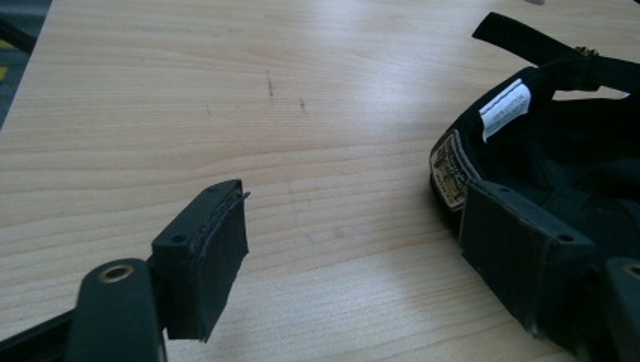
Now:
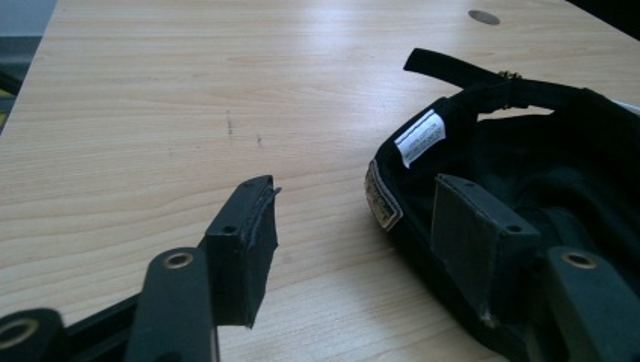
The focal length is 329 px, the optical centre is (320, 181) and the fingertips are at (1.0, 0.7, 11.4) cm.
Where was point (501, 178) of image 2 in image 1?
[560, 165]
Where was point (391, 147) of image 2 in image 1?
[474, 117]
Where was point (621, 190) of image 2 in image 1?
out of view
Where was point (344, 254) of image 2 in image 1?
[399, 232]
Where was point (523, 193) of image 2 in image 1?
[579, 184]
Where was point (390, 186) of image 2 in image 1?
[472, 160]
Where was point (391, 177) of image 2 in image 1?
[472, 150]
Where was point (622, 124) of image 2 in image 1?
out of view
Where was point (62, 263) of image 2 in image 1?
[96, 221]
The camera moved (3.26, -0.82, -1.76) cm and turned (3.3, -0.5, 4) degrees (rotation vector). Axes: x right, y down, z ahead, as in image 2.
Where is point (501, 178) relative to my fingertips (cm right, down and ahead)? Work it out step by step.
Match in image 1: (560, 165)
Lens distortion: small
Corrected for the turn = (560, 165) rotated by (-3.3, 0.5, -4) degrees = (563, 167)
Parallax in x = 563 - 501 = 62 px
Pixels from centre = 563 - 320 = 243 px
Depth = (focal length * move right - pixels from centre * move ahead) / parallax = (329 * 3.26 - 243 * (-1.76)) / 62 = (1072.54 - (-427.68)) / 62 = 1500.22 / 62 = 24.2 cm
Right of the camera ≈ 13.5 cm
Down from the camera ≈ -0.2 cm
Offset = (right, down, depth) - fingertips = (13.5, -0.2, 24.2) - (1.0, 0.7, 11.4) = (12.5, -0.9, 12.8) cm
Would closing now pinch that exact spot? no
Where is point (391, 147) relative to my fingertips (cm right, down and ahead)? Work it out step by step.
Match in image 1: (474, 117)
Lens distortion: small
Corrected for the turn = (474, 117) rotated by (-3.3, 0.5, -4) degrees = (472, 126)
Parallax in x = 472 - 391 = 81 px
Pixels from centre = 472 - 320 = 152 px
Depth = (focal length * move right - pixels from centre * move ahead) / parallax = (329 * 3.26 - 152 * (-1.76)) / 81 = (1072.54 - (-267.52)) / 81 = 1340.06 / 81 = 16.5 cm
Right of the camera = (x - centre x) * depth / focal length = (391 - 320) * 16.5 / 329 = 3.6 cm
Down from the camera = (y - centre y) * depth / focal length = (147 - 181) * 16.5 / 329 = -1.7 cm
Offset = (right, down, depth) - fingertips = (3.6, -1.7, 16.5) - (1.0, 0.7, 11.4) = (2.6, -2.4, 5.1) cm
Would closing now pinch that exact spot? no
